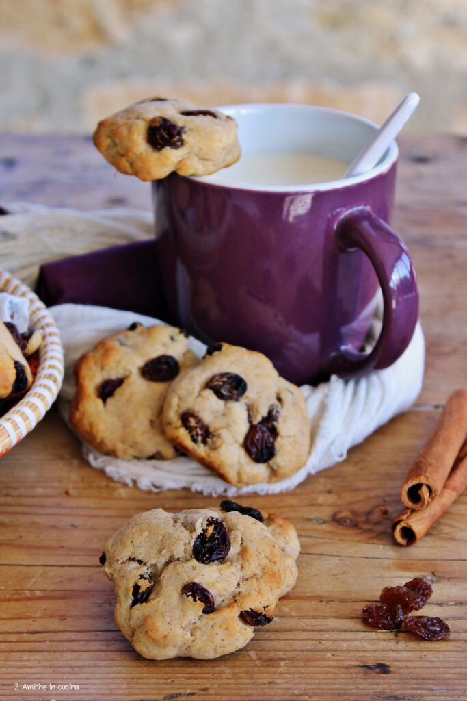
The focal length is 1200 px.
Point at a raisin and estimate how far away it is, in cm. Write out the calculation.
Pixel: (408, 594)
Opposite edges: (379, 599), (432, 591)
Size in pixels = √((432 − 379)² + (599 − 591)²) = 54 px
Physical size ≈ 1.6 cm
Depth = focal length × physical size / size in pixels = 1200 × 1.6 / 54 = 35.6 cm
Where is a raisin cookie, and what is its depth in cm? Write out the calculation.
Pixel: (198, 579)
Opposite edges: (115, 602), (297, 554)
Size in pixels = √((297 − 115)² + (602 − 554)²) = 188 px
Physical size ≈ 5.6 cm
Depth = focal length × physical size / size in pixels = 1200 × 5.6 / 188 = 35.7 cm
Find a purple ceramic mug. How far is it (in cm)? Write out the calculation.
Pixel: (289, 250)
Opposite edges: (224, 109), (381, 367)
Size in pixels = √((381 − 224)² + (367 − 109)²) = 302 px
Physical size ≈ 10.9 cm
Depth = focal length × physical size / size in pixels = 1200 × 10.9 / 302 = 43.3 cm
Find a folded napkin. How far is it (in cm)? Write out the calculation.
Pixel: (323, 405)
Opposite edges: (60, 394), (407, 408)
Size in pixels = √((407 − 60)² + (408 − 394)²) = 347 px
Physical size ≈ 12.7 cm
Depth = focal length × physical size / size in pixels = 1200 × 12.7 / 347 = 43.9 cm
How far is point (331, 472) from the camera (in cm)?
42.8
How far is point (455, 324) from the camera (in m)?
0.512
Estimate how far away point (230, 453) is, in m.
0.404
